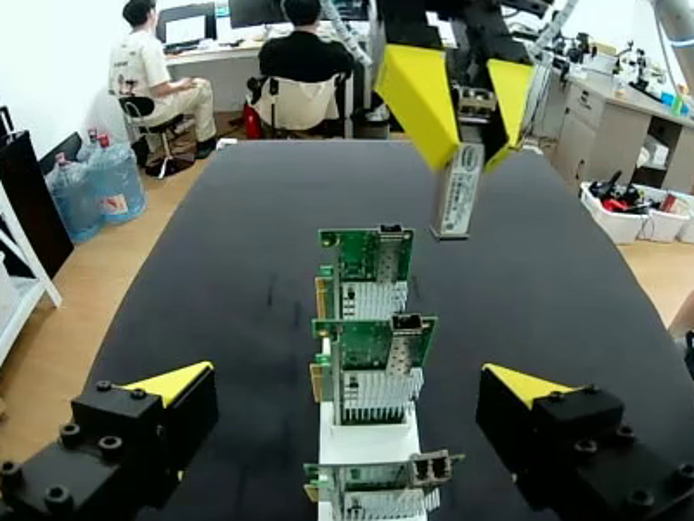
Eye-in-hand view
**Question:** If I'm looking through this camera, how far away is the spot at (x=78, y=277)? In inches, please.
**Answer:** 55.8 inches

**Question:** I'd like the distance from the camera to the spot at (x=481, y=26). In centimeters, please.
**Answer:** 11.6 centimeters

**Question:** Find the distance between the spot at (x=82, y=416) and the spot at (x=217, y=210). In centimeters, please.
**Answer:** 49.0 centimeters

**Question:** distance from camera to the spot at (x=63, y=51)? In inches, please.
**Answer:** 57.3 inches

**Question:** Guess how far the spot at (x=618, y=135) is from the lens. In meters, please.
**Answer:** 1.494 meters

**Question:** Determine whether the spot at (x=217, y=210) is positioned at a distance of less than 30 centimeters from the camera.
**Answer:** Nope

